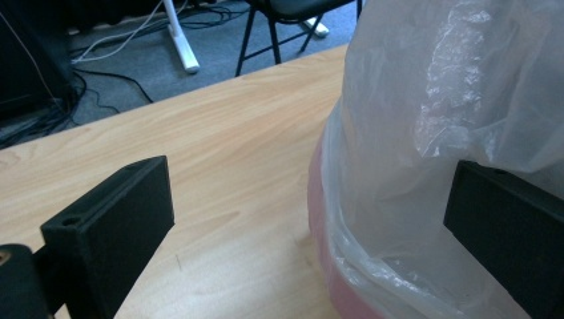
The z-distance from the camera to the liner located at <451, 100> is 8.8 centimeters.
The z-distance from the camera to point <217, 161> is 30.6 centimeters.
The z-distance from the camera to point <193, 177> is 29.3 centimeters.
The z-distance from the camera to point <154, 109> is 36.0 centimeters.
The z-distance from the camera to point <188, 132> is 33.4 centimeters.
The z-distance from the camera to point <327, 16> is 176.1 centimeters.
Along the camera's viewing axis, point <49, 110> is 121.3 centimeters out.
